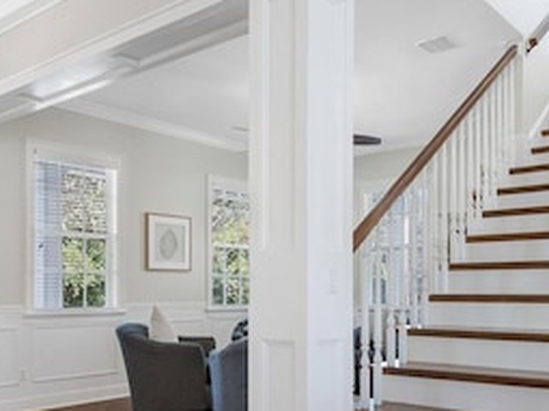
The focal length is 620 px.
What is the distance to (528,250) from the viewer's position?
12.0 feet

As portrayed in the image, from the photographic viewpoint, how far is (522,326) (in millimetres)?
3269

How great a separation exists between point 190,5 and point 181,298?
14.6ft

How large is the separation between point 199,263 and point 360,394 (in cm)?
451

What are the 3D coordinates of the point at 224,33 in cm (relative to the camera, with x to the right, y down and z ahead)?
(-24, -84, 332)

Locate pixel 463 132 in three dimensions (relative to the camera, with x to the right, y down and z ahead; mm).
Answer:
(1194, -436, 3984)

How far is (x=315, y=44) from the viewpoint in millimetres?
2678

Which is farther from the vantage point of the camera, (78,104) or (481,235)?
(78,104)

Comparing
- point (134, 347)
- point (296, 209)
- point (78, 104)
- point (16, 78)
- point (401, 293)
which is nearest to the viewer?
point (296, 209)

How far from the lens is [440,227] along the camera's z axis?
3.75m

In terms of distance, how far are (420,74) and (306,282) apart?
3388 mm

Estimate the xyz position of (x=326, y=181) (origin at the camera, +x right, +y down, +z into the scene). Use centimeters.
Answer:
(22, -9, 266)

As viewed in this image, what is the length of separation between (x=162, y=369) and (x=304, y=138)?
10.5 ft

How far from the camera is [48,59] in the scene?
3990 mm

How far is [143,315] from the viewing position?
6.63 m

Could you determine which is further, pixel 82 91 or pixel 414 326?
pixel 82 91

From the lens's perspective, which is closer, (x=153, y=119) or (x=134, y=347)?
(x=134, y=347)

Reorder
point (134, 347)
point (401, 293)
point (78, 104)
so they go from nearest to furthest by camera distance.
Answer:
point (401, 293), point (134, 347), point (78, 104)

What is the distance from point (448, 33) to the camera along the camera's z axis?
4571 millimetres

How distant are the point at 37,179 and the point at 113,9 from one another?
2901mm

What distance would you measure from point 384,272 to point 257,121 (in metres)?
1.11

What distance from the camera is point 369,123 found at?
6920mm

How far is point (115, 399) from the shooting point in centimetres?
615
